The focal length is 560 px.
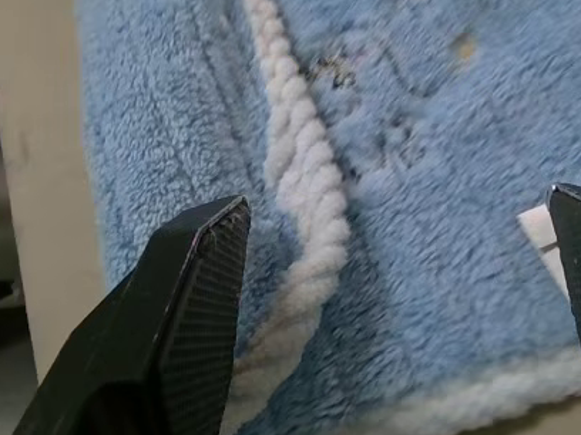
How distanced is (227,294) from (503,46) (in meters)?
0.080

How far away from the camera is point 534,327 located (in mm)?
99

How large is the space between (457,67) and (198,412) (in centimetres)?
8.7

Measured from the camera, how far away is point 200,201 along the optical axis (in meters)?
0.118

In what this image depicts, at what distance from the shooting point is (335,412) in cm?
10.0

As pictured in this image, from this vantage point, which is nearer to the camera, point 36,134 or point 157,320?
point 157,320

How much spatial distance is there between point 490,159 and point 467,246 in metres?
0.019

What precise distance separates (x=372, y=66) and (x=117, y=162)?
61 millimetres

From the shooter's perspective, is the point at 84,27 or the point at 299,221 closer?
the point at 299,221

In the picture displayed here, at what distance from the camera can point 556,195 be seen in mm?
91

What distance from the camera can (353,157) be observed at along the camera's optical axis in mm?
119

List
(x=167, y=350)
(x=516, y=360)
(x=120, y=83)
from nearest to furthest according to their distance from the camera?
(x=167, y=350), (x=516, y=360), (x=120, y=83)

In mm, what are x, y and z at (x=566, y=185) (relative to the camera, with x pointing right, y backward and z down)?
(46, -90, -5)

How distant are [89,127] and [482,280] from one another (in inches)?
3.78

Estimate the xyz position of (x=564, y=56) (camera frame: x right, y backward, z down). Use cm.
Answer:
(5.8, -11.2, -3.4)

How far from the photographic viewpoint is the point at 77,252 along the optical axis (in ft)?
0.451

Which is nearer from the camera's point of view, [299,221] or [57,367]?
[57,367]

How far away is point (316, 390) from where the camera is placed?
0.100 m

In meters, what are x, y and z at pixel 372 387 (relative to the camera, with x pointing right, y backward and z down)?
(0.015, -0.101, 0.030)

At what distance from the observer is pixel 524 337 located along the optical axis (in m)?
0.099

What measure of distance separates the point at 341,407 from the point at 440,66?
0.073 meters

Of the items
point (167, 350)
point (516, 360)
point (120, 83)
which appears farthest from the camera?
point (120, 83)

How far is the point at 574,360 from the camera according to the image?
9.7 cm
